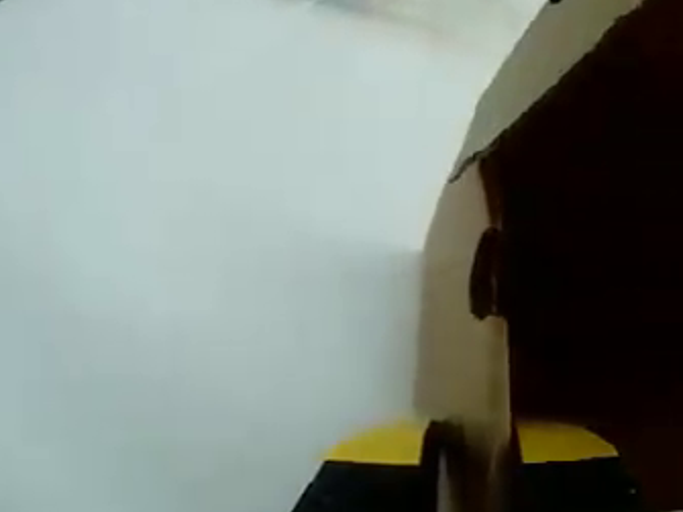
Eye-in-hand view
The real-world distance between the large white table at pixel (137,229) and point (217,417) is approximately 4.2 in.
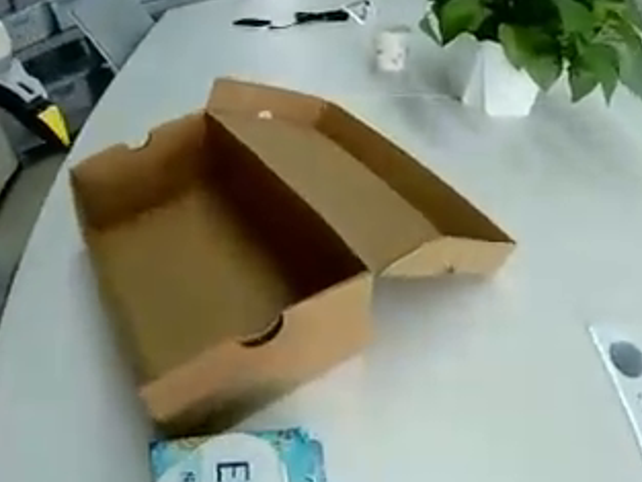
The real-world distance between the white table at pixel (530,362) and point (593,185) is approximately 13.1 in.
